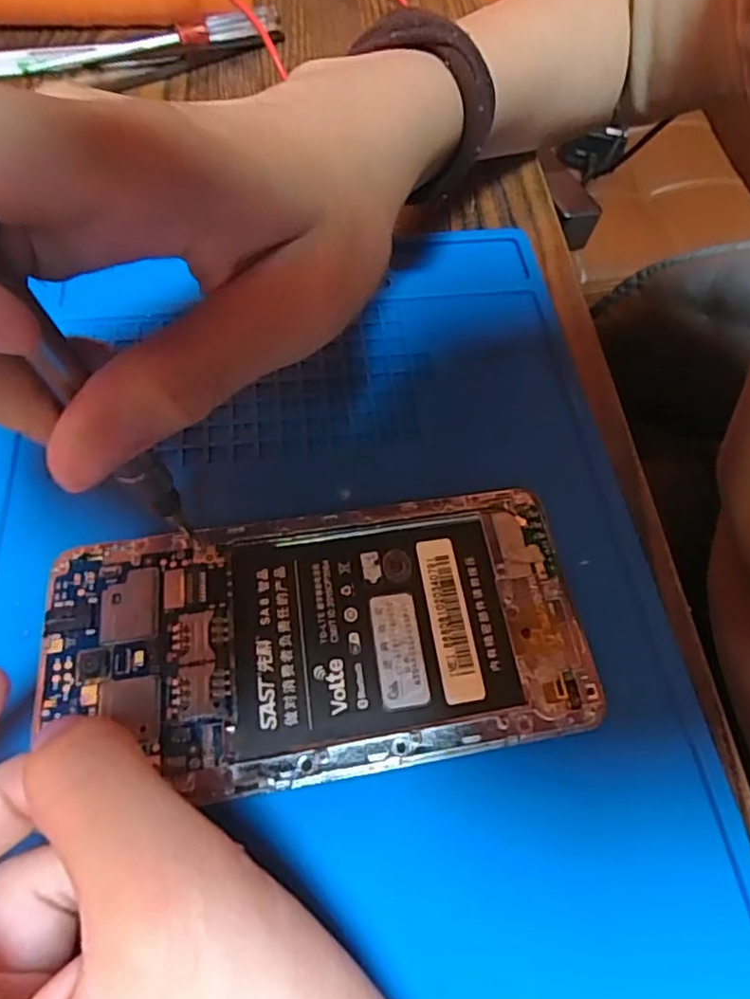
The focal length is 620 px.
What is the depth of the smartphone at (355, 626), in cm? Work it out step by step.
Edge pixels: (35, 698), (575, 608)
True span across the view ~ 14.7 cm
Apparent span = sqrt((575 - 35)**2 + (698 - 608)**2) = 547 px
Distance = focal length * true span / apparent span = 620 * 14.7 / 547 = 16.7 cm
